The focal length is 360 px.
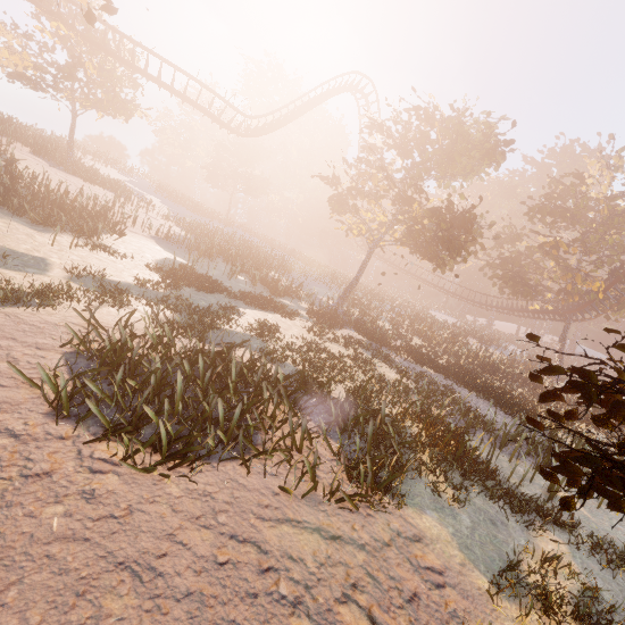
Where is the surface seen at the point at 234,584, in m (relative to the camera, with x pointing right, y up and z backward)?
(-0.87, -3.04, -3.95)

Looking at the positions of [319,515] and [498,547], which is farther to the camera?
[498,547]

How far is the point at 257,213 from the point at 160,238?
50378 mm

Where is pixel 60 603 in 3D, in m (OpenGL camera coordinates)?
(-2.21, -2.56, -3.12)

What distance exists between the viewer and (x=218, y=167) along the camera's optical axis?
48.4 metres

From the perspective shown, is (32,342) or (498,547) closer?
(498,547)

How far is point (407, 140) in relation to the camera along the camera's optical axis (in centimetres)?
2397

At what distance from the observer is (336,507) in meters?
5.88

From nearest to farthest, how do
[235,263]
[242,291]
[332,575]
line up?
[332,575] < [242,291] < [235,263]

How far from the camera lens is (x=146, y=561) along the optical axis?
3.77 meters

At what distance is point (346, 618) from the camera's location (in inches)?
163

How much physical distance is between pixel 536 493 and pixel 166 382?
29.0 feet

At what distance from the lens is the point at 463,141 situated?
2191cm

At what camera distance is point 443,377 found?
19.3m

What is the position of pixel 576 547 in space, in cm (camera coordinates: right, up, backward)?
(539, -480, -717)

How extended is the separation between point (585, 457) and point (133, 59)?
106 feet

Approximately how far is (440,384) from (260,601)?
48.6 ft

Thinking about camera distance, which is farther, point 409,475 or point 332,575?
point 409,475

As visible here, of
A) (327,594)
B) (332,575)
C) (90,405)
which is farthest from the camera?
(90,405)

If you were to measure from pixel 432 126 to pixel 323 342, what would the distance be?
1487 cm

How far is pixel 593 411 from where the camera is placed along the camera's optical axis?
82.5 ft

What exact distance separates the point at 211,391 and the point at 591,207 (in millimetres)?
45212

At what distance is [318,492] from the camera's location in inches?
238
